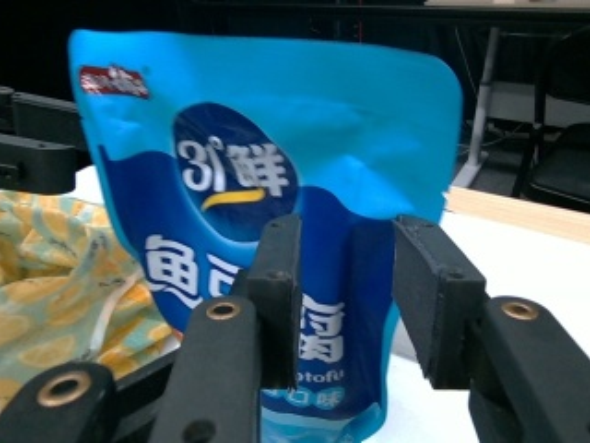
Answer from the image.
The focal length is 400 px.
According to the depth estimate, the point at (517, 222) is 0.462m from the camera.
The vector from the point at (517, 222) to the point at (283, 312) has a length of 0.473m.
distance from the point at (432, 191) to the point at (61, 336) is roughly 0.290m
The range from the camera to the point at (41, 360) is 0.291m.
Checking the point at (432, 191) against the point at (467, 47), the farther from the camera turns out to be the point at (467, 47).
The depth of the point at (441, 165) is 0.125m.
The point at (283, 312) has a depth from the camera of 0.072m.
